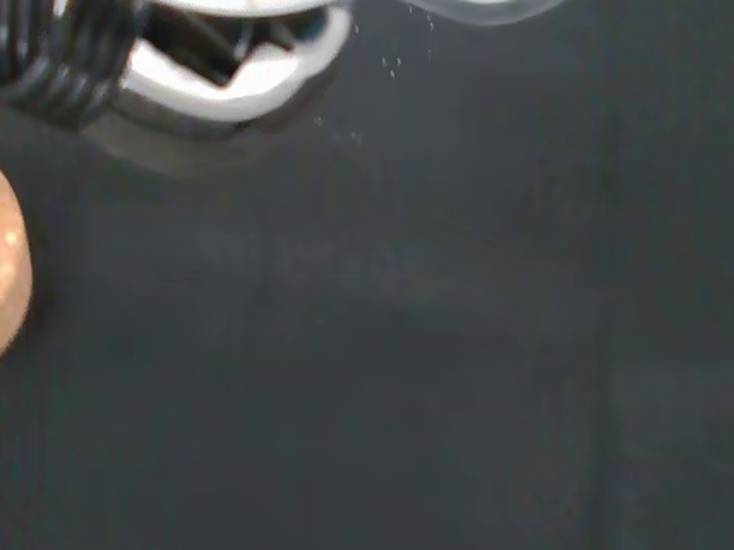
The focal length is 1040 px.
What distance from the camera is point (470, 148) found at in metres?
0.38

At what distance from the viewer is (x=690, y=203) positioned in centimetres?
39.2

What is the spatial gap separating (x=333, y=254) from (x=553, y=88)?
11.6 cm

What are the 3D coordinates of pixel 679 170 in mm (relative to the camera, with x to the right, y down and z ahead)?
(119, -40, 397)

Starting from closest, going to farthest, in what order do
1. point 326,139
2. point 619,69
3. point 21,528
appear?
point 21,528
point 326,139
point 619,69

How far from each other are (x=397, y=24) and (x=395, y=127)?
46 mm

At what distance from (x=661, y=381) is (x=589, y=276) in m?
0.04

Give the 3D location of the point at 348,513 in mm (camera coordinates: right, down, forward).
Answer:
(-5, 72, 316)

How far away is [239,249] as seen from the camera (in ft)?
1.13

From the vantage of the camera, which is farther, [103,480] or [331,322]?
[331,322]

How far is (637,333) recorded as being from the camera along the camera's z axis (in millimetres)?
363

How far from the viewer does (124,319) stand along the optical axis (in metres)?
0.33

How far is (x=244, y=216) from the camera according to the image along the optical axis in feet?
1.15

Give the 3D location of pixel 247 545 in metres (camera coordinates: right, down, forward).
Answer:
(-0.035, 0.079, 0.306)

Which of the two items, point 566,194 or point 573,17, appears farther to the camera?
point 573,17

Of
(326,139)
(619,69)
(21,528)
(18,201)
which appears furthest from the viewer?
(619,69)

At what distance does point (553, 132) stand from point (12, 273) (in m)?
0.20

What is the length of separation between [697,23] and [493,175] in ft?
0.41

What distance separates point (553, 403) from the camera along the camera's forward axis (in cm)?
34.5

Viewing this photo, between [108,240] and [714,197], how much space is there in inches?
8.74

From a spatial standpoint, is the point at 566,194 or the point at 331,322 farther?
the point at 566,194

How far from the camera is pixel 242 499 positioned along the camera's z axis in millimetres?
311

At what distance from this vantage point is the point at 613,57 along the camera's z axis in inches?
16.29
